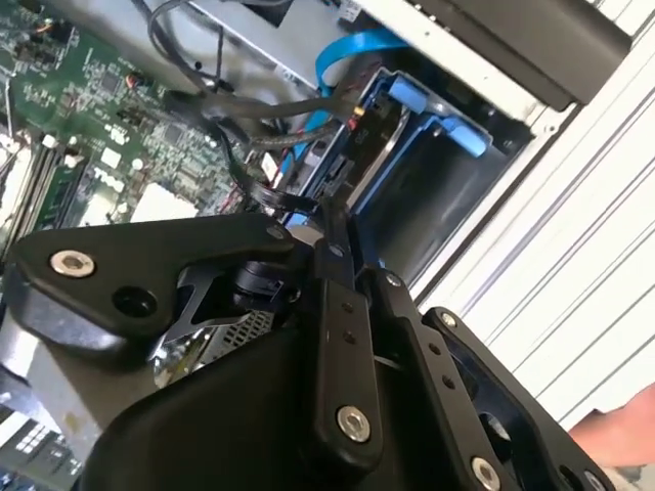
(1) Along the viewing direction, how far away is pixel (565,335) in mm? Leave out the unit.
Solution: 373
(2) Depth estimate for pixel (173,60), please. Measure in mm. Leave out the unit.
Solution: 306
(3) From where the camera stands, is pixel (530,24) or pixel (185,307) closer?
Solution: pixel (185,307)
